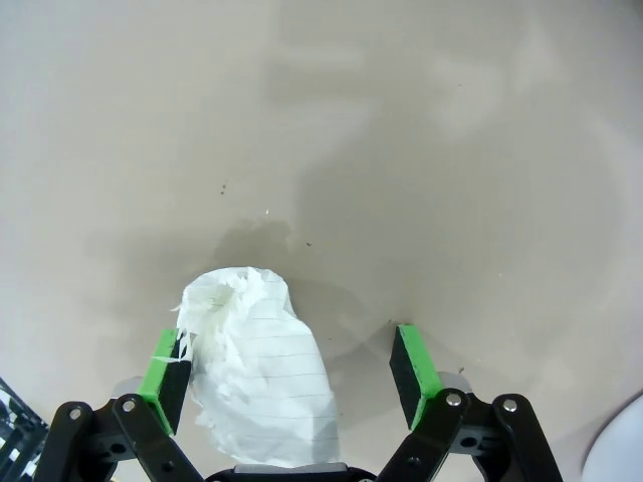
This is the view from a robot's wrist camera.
(1) Find the depth of pixel (x=345, y=88). Roughly is fine. Don't use digits.
Solution: Four inches.
(2) Given pixel (x=347, y=224) and pixel (x=572, y=395), return the one closer to the camera.
Solution: Pixel (x=347, y=224).
(3) how far away is pixel (x=163, y=358) from the camera in this shot
Roughly is fine. Don't use digits.
Solution: Four inches.
(4) need distance pixel (x=572, y=395) to pixel (x=464, y=403)
Roughly is fine. Don't use digits.
Solution: Four inches.
